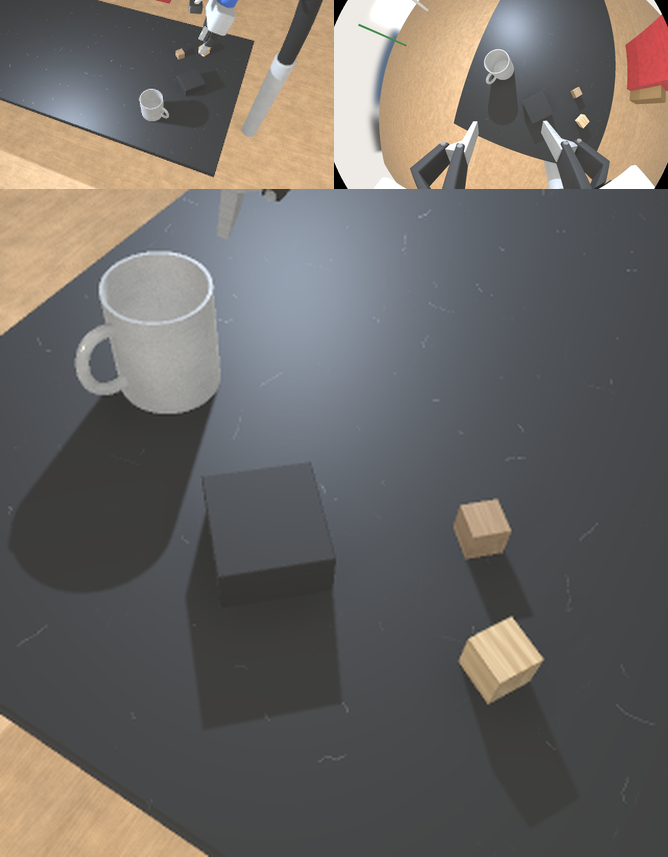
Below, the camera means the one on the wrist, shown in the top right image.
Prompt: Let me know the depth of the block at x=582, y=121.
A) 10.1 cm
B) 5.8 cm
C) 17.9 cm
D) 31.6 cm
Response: D

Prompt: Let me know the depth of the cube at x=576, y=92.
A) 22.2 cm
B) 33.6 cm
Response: B

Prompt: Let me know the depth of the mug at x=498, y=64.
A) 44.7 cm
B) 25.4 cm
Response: A

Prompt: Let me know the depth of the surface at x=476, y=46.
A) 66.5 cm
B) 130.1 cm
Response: B

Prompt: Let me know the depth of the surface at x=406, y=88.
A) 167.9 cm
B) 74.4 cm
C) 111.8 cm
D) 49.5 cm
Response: A

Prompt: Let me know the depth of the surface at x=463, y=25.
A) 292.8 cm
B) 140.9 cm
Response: B

